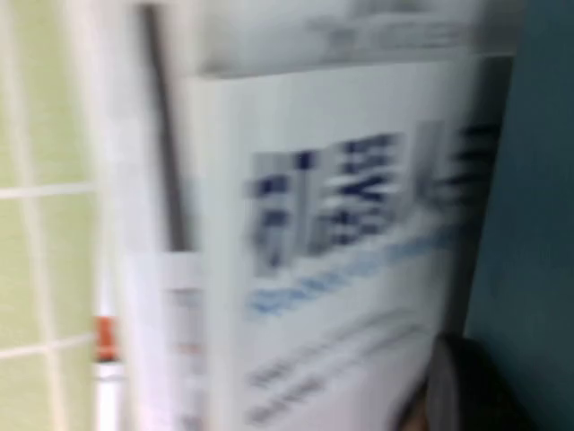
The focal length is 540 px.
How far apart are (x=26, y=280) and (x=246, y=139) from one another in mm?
96

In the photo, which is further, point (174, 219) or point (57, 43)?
point (57, 43)

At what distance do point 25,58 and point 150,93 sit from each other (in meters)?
0.046

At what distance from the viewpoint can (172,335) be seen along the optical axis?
12.0cm

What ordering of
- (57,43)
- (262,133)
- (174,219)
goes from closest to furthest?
(262,133)
(174,219)
(57,43)

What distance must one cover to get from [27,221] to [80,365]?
0.052m

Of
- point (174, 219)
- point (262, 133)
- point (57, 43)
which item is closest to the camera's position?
point (262, 133)

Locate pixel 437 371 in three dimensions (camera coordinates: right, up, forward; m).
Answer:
(0.031, -0.030, 0.108)

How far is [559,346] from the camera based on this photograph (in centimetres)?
7.7

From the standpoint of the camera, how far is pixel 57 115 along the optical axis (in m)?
0.136

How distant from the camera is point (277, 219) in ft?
0.300

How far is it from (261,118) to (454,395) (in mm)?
54

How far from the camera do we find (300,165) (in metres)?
0.089

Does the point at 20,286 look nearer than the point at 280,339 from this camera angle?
No

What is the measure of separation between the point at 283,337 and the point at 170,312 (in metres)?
0.029

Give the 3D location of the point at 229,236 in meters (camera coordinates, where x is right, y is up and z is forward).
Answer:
(-0.009, -0.002, 0.092)

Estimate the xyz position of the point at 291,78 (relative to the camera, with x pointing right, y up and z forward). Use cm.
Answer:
(0.2, 2.2, 8.3)

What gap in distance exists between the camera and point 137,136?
0.338ft

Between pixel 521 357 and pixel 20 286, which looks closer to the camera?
pixel 521 357

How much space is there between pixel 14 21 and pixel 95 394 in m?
0.114

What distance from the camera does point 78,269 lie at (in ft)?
0.513

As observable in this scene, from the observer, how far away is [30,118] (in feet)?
0.438

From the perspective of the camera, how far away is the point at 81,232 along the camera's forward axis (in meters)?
0.152
